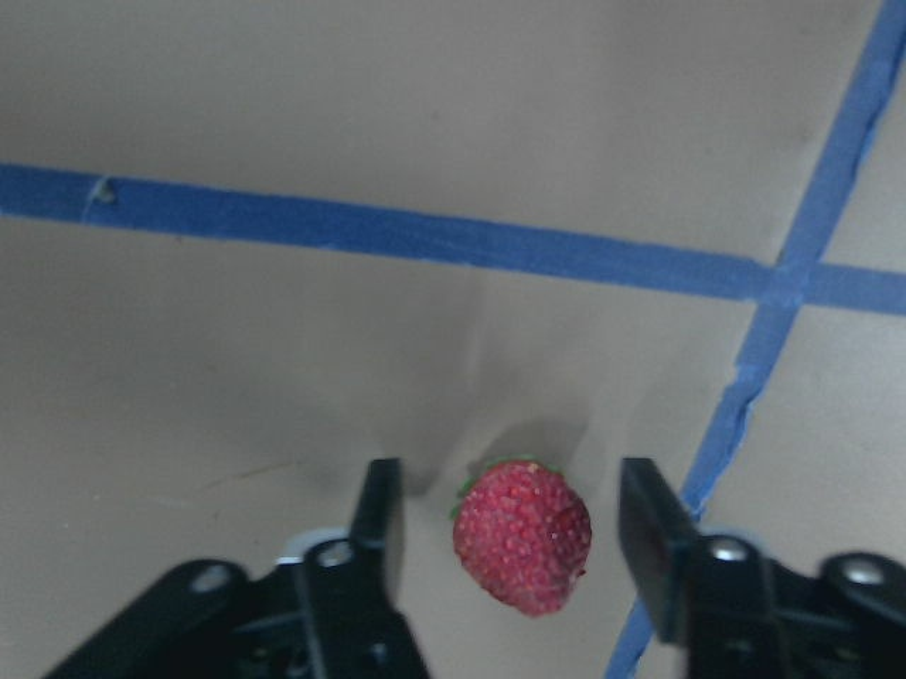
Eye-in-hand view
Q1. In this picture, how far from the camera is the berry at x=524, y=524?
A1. ~13.9cm.

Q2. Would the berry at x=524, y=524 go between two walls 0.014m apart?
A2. No.

